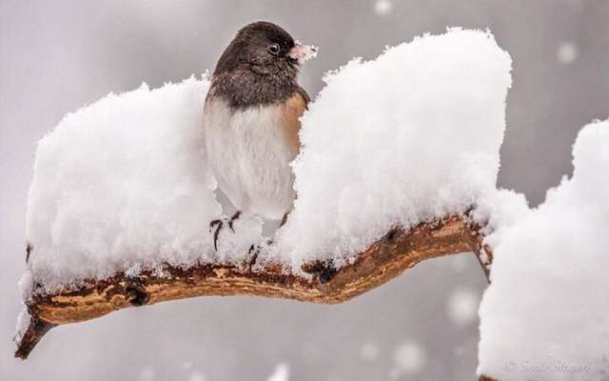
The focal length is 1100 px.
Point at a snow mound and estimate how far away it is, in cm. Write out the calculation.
Position in the image: (397, 143)
Endpoints: (279, 251), (500, 48)
Apparent size = √((500 − 279)² + (251 − 48)²) = 300 px
Real size ≈ 15.3 cm
Depth = focal length × real size / apparent size = 1100 × 15.3 / 300 = 56.1 cm
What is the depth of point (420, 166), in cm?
54.5
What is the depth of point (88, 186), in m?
0.65
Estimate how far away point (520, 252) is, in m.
0.48
